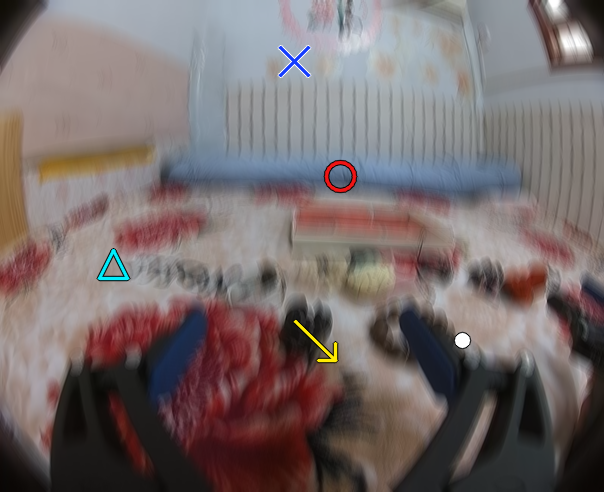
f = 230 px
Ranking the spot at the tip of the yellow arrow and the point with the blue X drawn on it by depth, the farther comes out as the point with the blue X drawn on it.
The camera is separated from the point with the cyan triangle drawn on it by 324 millimeters.
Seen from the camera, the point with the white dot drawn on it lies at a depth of 186 millimeters.
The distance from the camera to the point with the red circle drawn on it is 1003 millimeters.
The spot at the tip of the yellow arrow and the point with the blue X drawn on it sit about 1578 millimeters from each other.
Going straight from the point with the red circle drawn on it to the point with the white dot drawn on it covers 906 millimeters.
